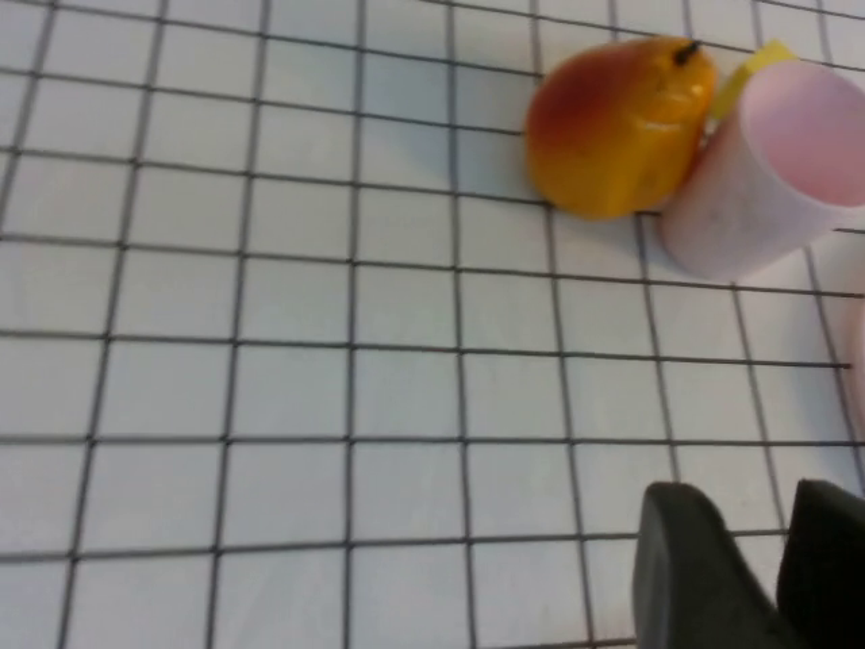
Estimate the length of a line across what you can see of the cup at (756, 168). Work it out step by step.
Actual size ≈ 6.8 cm
Endpoints: (711, 138), (841, 224)
Size in the image = √((841 - 711)² + (224 - 138)²) = 156 px
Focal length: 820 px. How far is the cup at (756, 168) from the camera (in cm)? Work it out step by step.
Depth = focal length · actual size / size in the image = 820 · 6.8 / 156 = 35.7 cm
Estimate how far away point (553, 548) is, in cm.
35.6
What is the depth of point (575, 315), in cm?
41.2
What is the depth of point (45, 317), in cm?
34.5
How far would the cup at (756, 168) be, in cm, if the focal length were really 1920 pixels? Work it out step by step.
Depth = focal length · actual size / size in the image = 1920 · 6.8 / 156 = 83.7 cm
